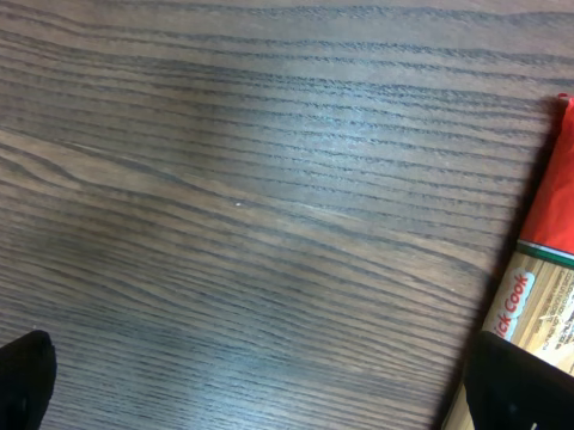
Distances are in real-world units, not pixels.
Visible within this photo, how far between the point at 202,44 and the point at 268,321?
0.128 m

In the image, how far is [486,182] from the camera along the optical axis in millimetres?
186

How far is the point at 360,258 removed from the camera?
18.4 cm

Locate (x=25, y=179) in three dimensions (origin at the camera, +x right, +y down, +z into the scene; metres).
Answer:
(-0.115, -0.016, 0.161)

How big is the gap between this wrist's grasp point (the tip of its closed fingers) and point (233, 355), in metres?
0.096

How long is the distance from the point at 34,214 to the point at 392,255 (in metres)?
0.164

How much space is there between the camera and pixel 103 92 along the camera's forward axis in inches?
6.30

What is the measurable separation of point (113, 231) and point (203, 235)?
0.134ft

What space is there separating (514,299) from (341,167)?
9.5 centimetres

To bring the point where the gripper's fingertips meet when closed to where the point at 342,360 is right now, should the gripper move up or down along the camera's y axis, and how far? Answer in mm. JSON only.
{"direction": "down", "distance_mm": 36}

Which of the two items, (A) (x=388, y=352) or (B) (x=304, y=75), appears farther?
(A) (x=388, y=352)

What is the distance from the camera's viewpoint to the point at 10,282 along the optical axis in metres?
0.166

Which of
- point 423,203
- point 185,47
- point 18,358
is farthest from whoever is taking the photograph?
point 423,203

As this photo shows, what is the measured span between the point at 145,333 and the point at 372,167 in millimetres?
130

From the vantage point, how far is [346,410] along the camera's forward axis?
0.194m

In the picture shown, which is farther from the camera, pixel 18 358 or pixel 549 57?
pixel 549 57

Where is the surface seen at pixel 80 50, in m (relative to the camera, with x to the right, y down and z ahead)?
(-0.087, -0.070, 0.157)

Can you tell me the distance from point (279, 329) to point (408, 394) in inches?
2.91

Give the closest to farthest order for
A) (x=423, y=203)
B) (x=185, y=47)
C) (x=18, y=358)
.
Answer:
1. (x=18, y=358)
2. (x=185, y=47)
3. (x=423, y=203)

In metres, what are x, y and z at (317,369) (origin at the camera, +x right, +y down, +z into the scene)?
(0.014, 0.075, 0.189)

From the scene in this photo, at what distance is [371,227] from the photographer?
0.183m

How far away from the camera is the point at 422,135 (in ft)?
0.589

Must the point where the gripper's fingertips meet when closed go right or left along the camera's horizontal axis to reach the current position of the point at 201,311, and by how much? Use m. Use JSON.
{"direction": "left", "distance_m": 0.031}

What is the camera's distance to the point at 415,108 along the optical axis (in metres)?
0.177

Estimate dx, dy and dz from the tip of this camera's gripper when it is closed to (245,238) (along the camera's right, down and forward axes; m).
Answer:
(-0.010, -0.023, 0.082)

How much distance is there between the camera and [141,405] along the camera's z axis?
0.182m

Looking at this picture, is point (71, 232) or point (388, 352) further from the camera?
point (388, 352)
